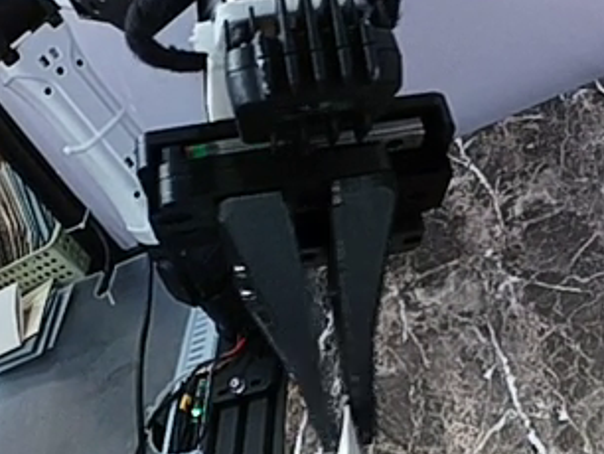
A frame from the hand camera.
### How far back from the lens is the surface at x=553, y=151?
24.0 inches.

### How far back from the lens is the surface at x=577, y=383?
16.8 inches.

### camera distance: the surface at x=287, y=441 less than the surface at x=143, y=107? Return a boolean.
True

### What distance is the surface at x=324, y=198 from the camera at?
8.1 inches.

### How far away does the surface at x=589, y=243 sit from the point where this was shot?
19.9 inches.

